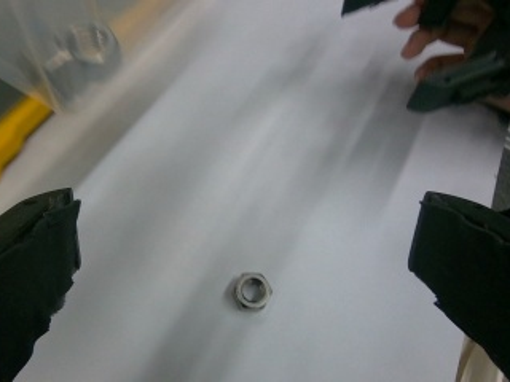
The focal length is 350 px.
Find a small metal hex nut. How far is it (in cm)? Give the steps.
Position in the image: (254, 290)
Edge pixels: (252, 272), (252, 309)
Apparent size = 309 - 272 = 37 px
True size ≈ 2.1 cm
Depth = focal length × true size / apparent size = 350 × 2.1 / 37 = 19.9 cm
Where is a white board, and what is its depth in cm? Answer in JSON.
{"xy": [319, 159], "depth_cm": 26.7}
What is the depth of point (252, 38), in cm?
31.9
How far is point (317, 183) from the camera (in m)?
0.257
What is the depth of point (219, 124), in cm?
27.4
